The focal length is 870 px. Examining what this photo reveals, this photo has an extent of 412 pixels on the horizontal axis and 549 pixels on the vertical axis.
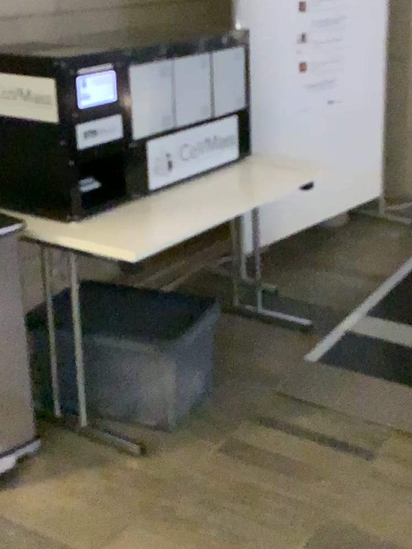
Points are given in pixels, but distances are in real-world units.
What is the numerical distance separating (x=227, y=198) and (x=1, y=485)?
115 centimetres

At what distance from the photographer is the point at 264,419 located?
2990 millimetres

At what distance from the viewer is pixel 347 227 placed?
4729 millimetres

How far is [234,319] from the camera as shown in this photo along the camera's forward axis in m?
3.72

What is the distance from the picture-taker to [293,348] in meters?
3.45

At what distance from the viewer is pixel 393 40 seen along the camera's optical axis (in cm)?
470

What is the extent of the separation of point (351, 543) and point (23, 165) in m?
1.50

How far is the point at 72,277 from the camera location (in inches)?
126

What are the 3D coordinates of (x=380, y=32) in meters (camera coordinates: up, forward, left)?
(1.31, 4.55, -0.94)

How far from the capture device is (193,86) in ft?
10.2

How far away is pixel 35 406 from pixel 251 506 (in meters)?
0.93

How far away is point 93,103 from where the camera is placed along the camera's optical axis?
8.80 ft

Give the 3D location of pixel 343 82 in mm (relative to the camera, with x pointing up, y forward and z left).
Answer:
(978, 4321, -698)

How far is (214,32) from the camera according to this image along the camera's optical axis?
14.6 feet

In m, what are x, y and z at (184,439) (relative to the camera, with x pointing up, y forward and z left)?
(-0.53, 2.89, 0.07)
